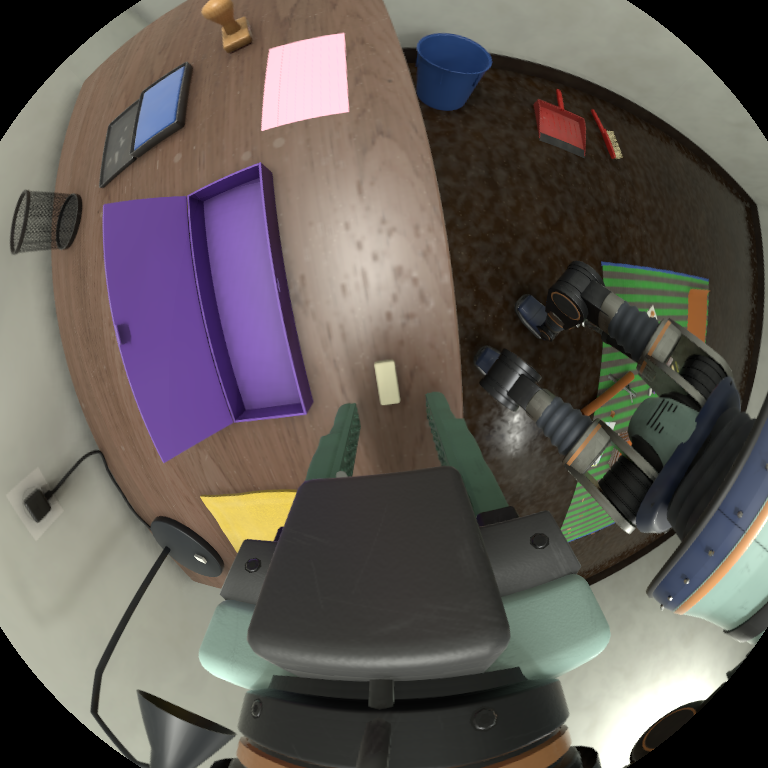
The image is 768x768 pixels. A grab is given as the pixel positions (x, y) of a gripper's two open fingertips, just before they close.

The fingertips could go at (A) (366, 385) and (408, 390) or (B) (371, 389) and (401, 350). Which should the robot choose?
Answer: A

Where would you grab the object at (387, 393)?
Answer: [[363, 383], [411, 378]]

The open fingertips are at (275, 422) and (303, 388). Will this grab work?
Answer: No

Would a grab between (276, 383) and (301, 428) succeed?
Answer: Yes

